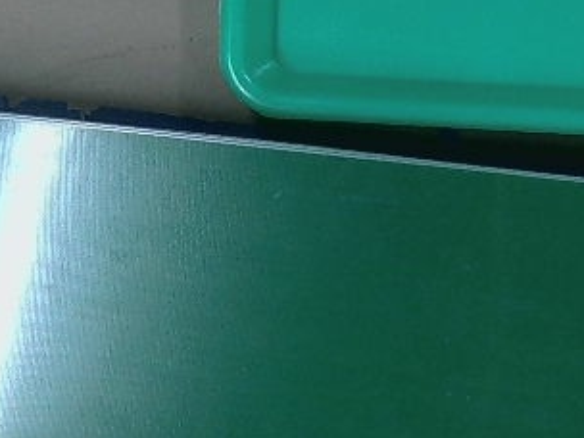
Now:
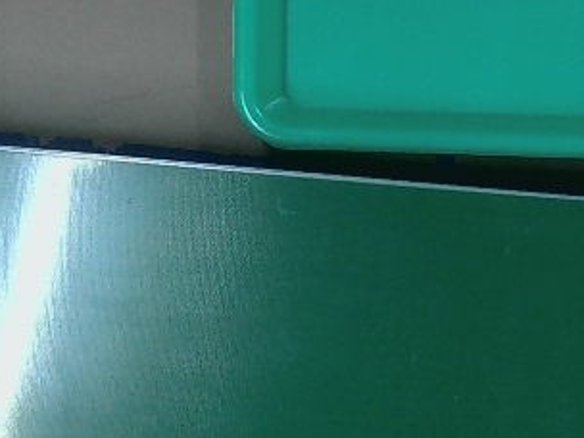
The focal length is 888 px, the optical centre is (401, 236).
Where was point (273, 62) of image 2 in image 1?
[264, 22]
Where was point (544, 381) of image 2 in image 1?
[548, 375]
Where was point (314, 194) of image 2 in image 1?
[305, 171]
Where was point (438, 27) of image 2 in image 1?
out of view
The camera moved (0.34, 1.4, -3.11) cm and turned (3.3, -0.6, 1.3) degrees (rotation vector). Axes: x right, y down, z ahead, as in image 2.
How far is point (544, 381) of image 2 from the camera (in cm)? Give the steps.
In image 1: (548, 375)
Lens distortion: small
Without the rotation = (548, 375) rotated by (-3.3, 0.6, -1.3) degrees = (563, 425)
Parallax in y = 425 - 381 = 44 px
Pixels from centre = 425 - 236 = 189 px
Depth = (focal length * move down - pixels from centre * move ahead) / parallax = (888 * 1.4 - 189 * (-3.11)) / 44 = (1243.2 - (-587.79)) / 44 = 1830.99 / 44 = 41.6 cm
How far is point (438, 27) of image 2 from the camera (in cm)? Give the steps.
In image 1: out of view, so can't triangulate
Depth by eye ~ 46.6 cm
